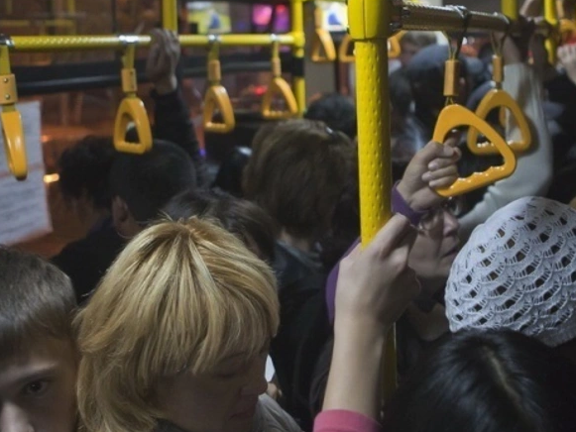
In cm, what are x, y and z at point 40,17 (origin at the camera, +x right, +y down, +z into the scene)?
(-96, -77, 329)

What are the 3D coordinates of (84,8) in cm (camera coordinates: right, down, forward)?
(-84, -86, 353)

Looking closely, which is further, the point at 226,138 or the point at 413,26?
the point at 226,138

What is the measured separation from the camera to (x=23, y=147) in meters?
1.76

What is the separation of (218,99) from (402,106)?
0.67m

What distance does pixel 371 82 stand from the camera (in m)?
1.15

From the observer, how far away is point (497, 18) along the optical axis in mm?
1849

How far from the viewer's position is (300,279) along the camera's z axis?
197 cm

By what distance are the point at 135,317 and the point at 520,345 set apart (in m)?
0.50

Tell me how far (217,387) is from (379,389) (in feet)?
0.86

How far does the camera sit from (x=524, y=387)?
100 cm

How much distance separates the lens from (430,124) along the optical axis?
306 cm

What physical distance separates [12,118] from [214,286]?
2.71ft

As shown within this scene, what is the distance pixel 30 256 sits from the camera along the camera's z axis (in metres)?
1.40

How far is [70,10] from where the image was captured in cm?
344

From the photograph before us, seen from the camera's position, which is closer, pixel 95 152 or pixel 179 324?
pixel 179 324

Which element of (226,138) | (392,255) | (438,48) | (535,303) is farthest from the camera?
(226,138)

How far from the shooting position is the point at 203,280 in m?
1.21

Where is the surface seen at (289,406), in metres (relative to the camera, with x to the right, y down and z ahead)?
(0.00, 0.39, 1.80)

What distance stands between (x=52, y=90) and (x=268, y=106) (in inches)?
36.3

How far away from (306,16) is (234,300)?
4106 millimetres

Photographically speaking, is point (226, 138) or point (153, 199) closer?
point (153, 199)

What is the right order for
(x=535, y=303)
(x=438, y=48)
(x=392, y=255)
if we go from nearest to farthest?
(x=392, y=255)
(x=535, y=303)
(x=438, y=48)
